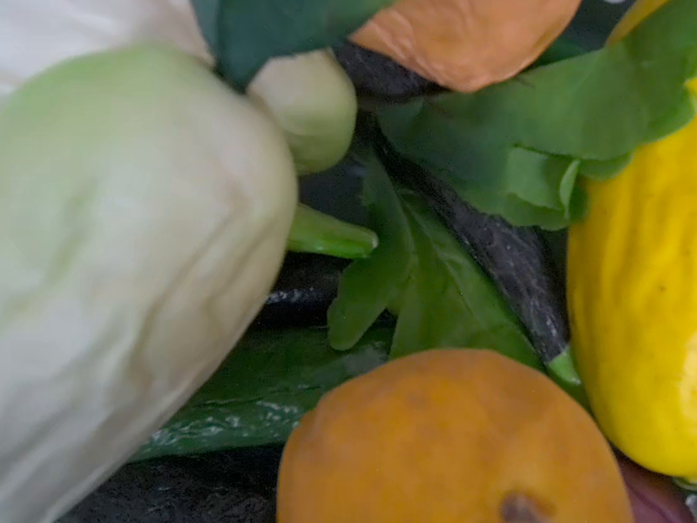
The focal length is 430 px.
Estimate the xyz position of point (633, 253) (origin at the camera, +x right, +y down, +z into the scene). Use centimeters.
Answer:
(6.7, -0.2, 8.9)

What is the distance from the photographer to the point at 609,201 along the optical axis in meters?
0.094

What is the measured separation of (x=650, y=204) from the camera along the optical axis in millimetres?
86

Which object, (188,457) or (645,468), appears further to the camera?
(188,457)

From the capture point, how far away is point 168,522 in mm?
133

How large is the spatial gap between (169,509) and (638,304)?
0.445ft

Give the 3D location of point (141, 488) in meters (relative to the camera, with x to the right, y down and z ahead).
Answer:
(-0.056, 0.060, 0.135)

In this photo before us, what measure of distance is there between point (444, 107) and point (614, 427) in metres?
0.091

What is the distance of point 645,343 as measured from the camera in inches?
3.49

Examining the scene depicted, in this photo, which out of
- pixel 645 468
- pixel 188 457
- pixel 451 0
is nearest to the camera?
pixel 451 0

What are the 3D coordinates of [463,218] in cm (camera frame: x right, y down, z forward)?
(3.4, -1.1, 11.8)

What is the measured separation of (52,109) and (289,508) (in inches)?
2.37

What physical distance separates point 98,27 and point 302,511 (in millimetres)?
75

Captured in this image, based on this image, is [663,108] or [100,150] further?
[663,108]

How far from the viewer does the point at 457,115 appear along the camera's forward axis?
4.23 inches

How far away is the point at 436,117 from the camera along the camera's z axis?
11.1 cm

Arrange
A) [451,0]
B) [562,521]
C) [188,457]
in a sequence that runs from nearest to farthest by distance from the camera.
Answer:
1. [562,521]
2. [451,0]
3. [188,457]

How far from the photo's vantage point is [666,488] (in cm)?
10.1

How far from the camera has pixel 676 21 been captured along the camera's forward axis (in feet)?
0.271

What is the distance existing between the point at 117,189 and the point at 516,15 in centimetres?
7.6

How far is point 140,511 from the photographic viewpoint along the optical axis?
0.135 m

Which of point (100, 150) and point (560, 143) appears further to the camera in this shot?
point (560, 143)
